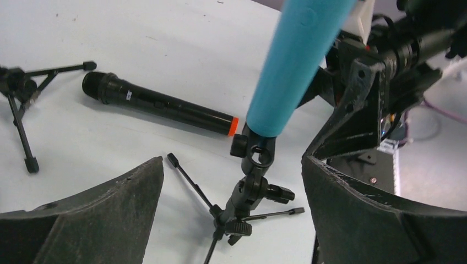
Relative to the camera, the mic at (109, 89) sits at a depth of 35.0 cm.
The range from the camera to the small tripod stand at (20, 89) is 30.5 cm.
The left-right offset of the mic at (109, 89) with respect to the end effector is 18.5 cm left.
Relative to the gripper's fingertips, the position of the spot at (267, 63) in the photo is higher.
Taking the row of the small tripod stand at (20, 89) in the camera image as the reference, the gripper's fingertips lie below it.
